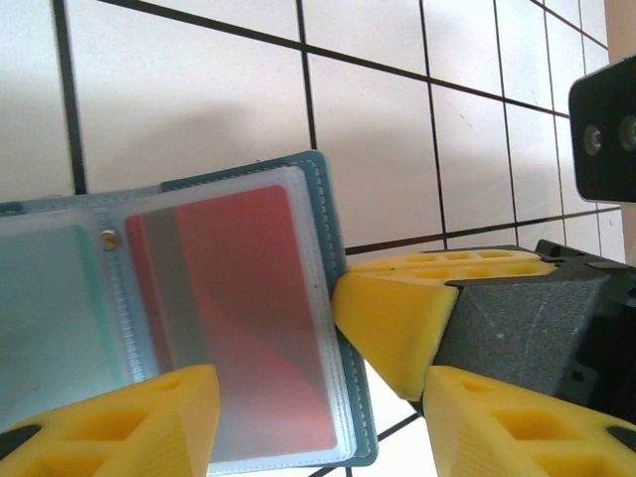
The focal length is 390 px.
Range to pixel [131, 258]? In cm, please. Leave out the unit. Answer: 12
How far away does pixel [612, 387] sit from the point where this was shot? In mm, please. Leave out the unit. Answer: 100
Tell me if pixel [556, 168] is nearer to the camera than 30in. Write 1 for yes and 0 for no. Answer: 1
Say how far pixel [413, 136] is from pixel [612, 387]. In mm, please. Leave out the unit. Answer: 169
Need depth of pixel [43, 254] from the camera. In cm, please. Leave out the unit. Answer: 11
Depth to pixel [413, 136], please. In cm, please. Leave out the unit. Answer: 23
